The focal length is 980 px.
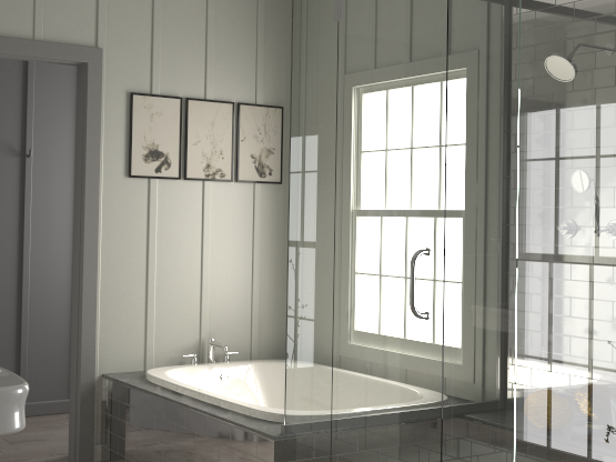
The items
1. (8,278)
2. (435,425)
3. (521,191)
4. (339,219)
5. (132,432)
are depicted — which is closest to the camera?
(521,191)

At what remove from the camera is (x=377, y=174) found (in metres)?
3.41

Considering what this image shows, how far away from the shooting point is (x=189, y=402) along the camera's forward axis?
4486 millimetres

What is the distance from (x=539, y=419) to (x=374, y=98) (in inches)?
47.8

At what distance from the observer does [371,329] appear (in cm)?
343

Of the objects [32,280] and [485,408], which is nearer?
[485,408]

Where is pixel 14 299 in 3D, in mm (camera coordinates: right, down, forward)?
(-1883, 438, 6259)

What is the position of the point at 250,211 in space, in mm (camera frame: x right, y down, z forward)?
(-338, -114, 5727)

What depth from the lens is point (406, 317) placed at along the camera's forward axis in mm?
3281

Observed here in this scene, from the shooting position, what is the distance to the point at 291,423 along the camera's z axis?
3834 millimetres

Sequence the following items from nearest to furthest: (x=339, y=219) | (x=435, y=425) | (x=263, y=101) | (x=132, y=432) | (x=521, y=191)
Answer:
(x=521, y=191) → (x=435, y=425) → (x=339, y=219) → (x=132, y=432) → (x=263, y=101)

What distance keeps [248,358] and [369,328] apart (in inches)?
94.4

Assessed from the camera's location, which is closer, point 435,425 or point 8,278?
point 435,425

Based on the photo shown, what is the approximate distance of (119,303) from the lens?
5.26 meters

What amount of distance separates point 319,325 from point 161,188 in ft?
6.55

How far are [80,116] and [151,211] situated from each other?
2.11ft

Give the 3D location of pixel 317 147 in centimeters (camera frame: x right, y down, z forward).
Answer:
(4, -32, 370)

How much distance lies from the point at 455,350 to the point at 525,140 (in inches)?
27.2

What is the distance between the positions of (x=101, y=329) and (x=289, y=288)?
1.73 meters

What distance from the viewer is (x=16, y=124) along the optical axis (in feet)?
20.5

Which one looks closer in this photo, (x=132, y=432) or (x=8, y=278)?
(x=132, y=432)

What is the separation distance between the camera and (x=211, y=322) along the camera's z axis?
18.4ft

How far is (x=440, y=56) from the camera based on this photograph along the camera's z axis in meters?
3.15
